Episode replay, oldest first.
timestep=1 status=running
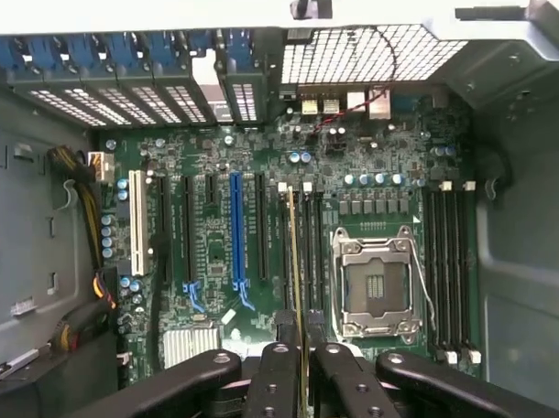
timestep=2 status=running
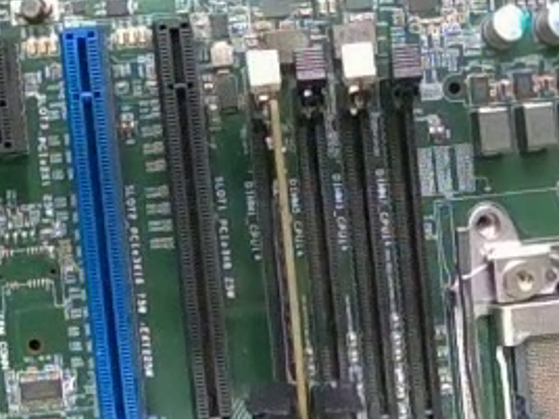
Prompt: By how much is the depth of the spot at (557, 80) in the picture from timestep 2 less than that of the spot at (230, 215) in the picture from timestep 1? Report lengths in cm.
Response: 11.4 cm.

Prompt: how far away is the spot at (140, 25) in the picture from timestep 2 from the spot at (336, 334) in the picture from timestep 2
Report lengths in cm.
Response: 8.4 cm.

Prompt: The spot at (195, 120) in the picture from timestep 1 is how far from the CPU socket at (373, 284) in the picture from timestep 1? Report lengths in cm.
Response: 20.3 cm.

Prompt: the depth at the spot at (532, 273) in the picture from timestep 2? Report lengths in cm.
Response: 18.9 cm.

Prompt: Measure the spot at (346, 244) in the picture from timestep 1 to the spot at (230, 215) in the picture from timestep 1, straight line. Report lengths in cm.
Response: 10.2 cm.

